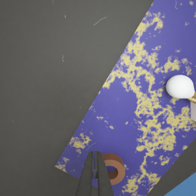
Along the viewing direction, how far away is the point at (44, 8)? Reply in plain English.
In this image, the depth of the point at (44, 8) is roughly 21.2 cm.
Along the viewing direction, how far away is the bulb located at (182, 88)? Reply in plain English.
In this image, the depth of the bulb located at (182, 88) is roughly 20.3 cm.
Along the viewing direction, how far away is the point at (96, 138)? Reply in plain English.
In this image, the depth of the point at (96, 138) is roughly 27.1 cm.
